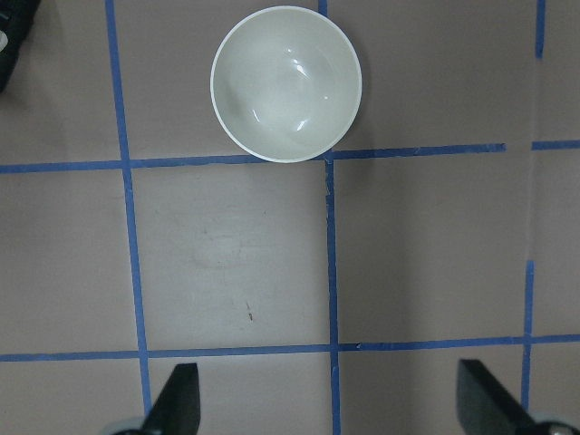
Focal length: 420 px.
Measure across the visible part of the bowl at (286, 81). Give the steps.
Real span ≈ 15.2 cm
Edges: (210, 84), (361, 84)
Span in pixels = 361 - 210 = 151 px
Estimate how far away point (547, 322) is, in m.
0.519
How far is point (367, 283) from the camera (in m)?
0.514
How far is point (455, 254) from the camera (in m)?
0.508
